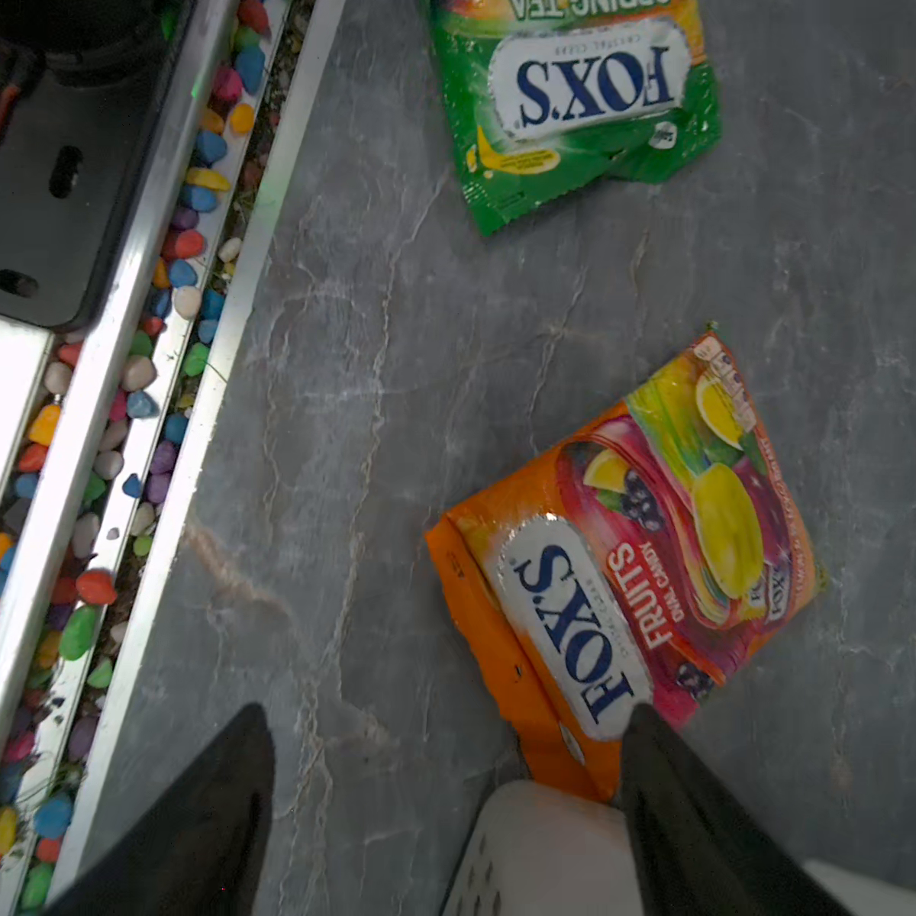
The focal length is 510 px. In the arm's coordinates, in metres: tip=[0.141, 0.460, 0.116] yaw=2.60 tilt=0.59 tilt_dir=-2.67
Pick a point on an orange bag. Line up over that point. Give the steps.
Orange bag: at (635, 572)
Going straight down, the gripper lands at: (352, 602)
Gap right in the image ≈ 0.104 m
Gap up in the image ≈ 0.010 m
Image right, in the arm's axes = (cos(yaw), sin(yaw)) = (cos(2.60), sin(2.60)) = (-0.857, 0.516)
Image up, in the arm's axes = (-sin(yaw), cos(yaw)) = (-0.516, -0.857)
Move = gap right * image right + gap up * image up = 0.104 * (-0.857, 0.516) + 0.010 * (-0.516, -0.857) = (-0.094, 0.045) m
Goal = tip + move = (0.141, 0.460) + (-0.094, 0.045) = (0.047, 0.505) m
Distance to move = sqrt((-0.094)^2 + 0.045^2) = 0.104 m
Already lined up (within 0.02 m)? 0.104 >= 0.02, so no
